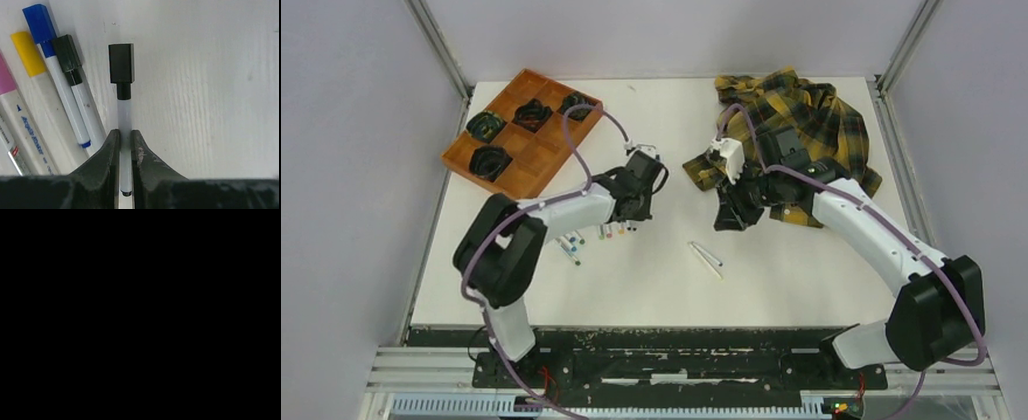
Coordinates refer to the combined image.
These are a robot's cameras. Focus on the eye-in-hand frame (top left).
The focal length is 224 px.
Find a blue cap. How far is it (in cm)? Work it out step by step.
Location: (40, 23)
Edges: (29, 27), (50, 19)
Apparent size = √((50 − 29)² + (27 − 19)²) = 22 px
Physical size ≈ 1.5 cm
Distance from the camera = focal length × physical size ÷ apparent size = 224 × 1.5 ÷ 22 = 15.3 cm
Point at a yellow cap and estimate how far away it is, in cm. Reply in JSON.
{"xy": [28, 53], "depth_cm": 15.0}
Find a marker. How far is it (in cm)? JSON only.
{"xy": [124, 109], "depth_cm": 13.8}
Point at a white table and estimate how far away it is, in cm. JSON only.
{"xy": [217, 83], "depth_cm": 16.2}
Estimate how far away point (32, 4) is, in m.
0.150
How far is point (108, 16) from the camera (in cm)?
15.2
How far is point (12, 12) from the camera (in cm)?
15.1
